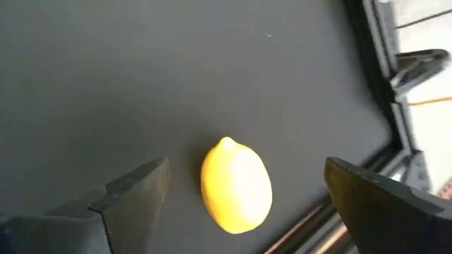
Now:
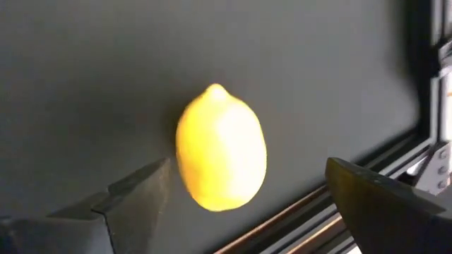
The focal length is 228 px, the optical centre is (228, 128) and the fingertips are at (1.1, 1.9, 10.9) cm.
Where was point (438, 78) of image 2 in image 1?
[396, 104]
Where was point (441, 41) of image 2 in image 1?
[392, 74]
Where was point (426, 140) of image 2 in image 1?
[401, 151]
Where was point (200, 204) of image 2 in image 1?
[224, 228]
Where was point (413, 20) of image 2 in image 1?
[366, 61]
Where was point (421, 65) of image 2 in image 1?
[381, 95]
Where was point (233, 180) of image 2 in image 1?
[247, 208]
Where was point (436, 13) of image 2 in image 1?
[380, 54]
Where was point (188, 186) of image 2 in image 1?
[213, 215]
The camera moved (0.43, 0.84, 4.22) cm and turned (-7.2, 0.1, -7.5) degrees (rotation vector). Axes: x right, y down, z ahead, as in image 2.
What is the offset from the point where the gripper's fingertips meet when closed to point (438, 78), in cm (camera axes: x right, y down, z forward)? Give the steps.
Same point in image 1: (396, 104)
Lens distortion: small
Without the rotation = (396, 104) rotated by (7.2, -0.1, 7.5) degrees = (402, 97)
Parallax in x = 402 - 438 = -36 px
Pixels from centre = 402 - 228 = 174 px
Depth = (focal length * move right - pixels from centre * move ahead) / parallax = (228 * 0.43 - 174 * 4.22) / (-36) = (98.04 - 734.28) / (-36) = -636.24 / (-36) = 17.7 cm
Right of the camera ≈ 16.5 cm
Down from the camera ≈ -3.9 cm
From the fingertips = (right, down, depth) - fingertips = (16.5, -3.9, 17.7) - (1.1, 1.9, 10.9) = (15.4, -5.8, 6.8) cm
Would closing now pinch that exact spot? no
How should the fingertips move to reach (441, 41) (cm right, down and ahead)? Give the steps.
Same point in image 1: (392, 74)
Lens distortion: small
Without the rotation = (392, 74) rotated by (7.2, -0.1, 7.5) degrees = (404, 66)
Parallax in x = 404 - 441 = -37 px
Pixels from centre = 404 - 228 = 176 px
Depth = (focal length * move right - pixels from centre * move ahead) / parallax = (228 * 0.43 - 176 * 4.22) / (-37) = (98.04 - 742.72) / (-37) = -644.68 / (-37) = 17.4 cm
Right of the camera ≈ 16.5 cm
Down from the camera ≈ -6.7 cm
From the fingertips = (right, down, depth) - fingertips = (16.5, -6.7, 17.4) - (1.1, 1.9, 10.9) = (15.4, -8.6, 6.5) cm
Would closing now pinch that exact spot? no
